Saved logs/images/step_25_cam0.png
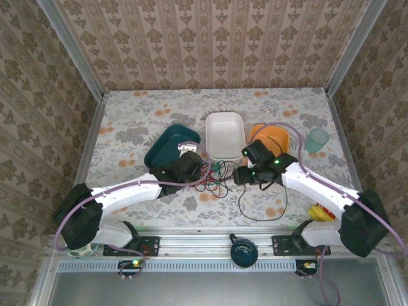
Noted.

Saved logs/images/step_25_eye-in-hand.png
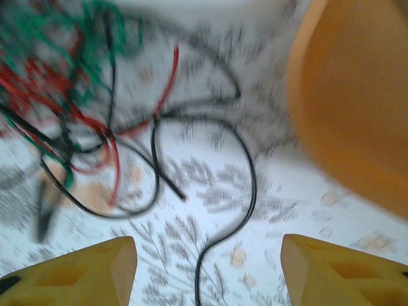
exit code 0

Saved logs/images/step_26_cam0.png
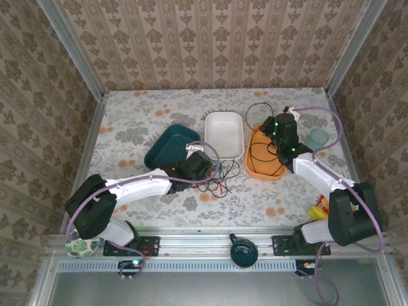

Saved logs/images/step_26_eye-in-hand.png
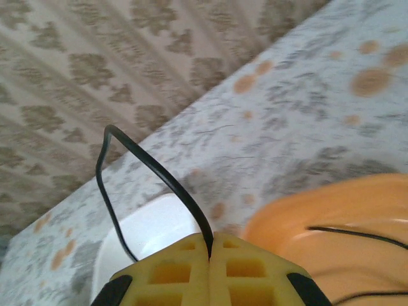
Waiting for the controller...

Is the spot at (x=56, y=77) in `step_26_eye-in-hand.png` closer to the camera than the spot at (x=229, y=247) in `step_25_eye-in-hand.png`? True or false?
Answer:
False.
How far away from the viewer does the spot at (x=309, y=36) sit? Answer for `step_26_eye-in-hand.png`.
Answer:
36.9 centimetres.
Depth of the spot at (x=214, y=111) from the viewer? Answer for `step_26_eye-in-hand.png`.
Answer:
42.0 centimetres.
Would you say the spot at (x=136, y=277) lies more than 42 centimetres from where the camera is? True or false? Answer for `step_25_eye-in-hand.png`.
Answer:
False.
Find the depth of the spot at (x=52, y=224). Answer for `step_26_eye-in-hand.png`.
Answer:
58.3 centimetres.
